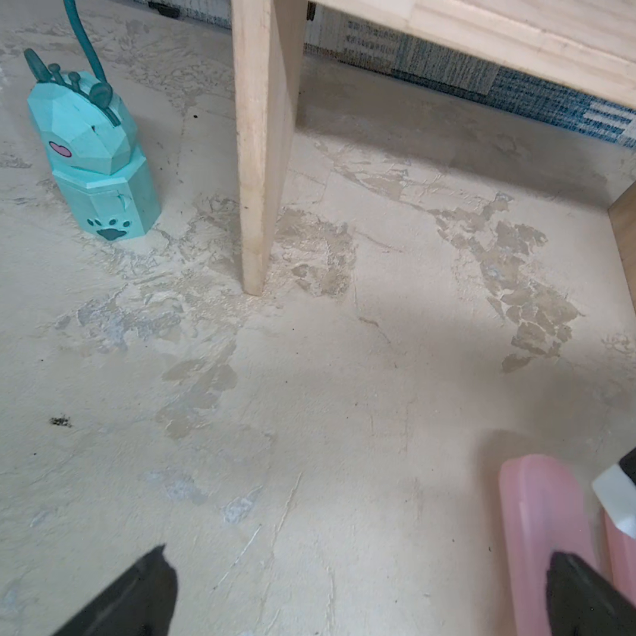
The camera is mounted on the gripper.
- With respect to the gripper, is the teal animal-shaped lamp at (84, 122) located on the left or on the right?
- Left.
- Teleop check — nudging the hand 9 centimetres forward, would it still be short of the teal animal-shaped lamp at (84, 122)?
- Yes.
